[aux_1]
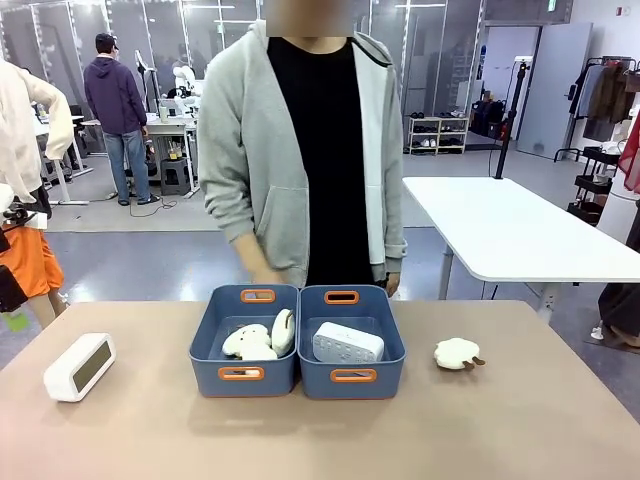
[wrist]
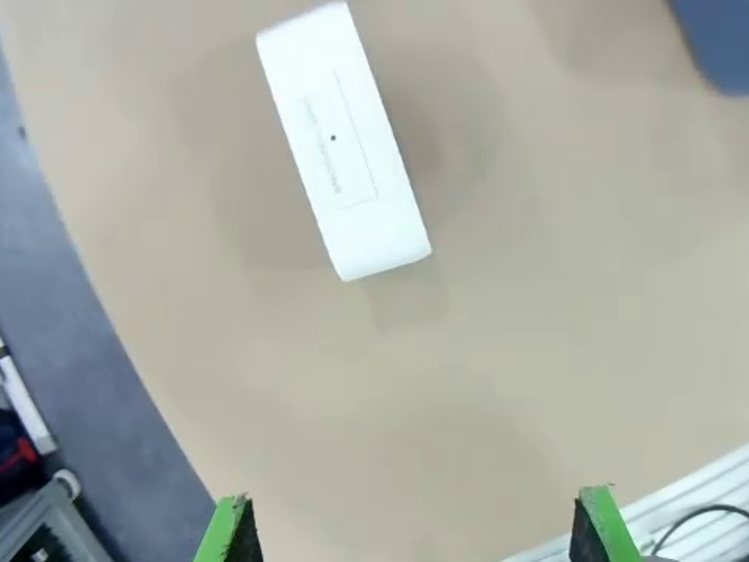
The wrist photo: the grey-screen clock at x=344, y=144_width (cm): 4.7
